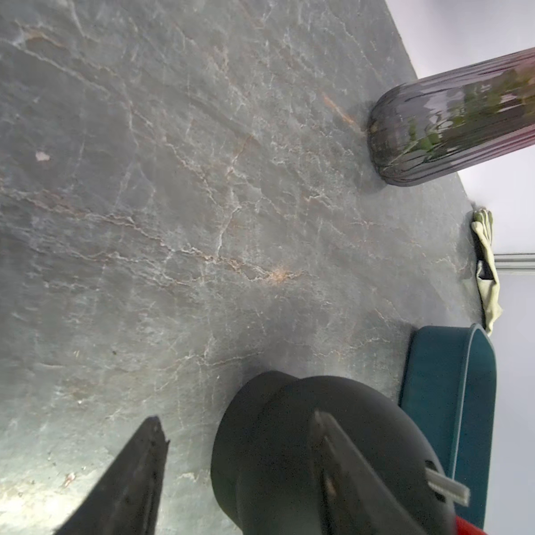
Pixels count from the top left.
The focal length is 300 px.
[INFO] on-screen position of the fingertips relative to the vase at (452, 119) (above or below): Below.
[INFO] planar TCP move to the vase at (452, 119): 8.2 inches right; 2.9 inches up.
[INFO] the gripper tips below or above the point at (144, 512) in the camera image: Above.
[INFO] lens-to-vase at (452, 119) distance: 11.2 inches.
